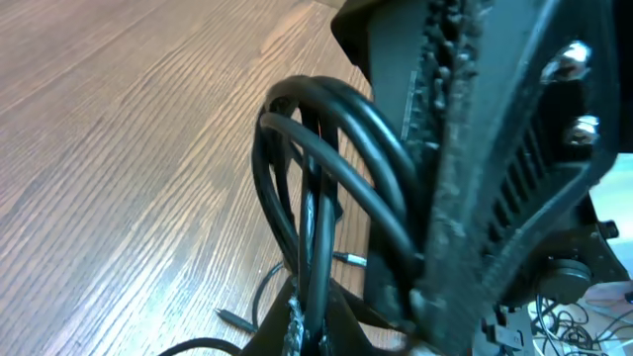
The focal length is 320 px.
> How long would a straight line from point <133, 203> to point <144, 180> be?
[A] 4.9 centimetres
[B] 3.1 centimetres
[B]
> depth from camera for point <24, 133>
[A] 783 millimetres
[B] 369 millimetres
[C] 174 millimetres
[B]
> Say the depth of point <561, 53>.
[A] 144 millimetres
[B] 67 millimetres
[B]
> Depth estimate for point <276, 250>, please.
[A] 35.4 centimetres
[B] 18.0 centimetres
[A]
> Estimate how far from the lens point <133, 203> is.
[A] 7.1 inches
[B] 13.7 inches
[B]
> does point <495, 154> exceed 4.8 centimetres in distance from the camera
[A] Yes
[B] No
[A]
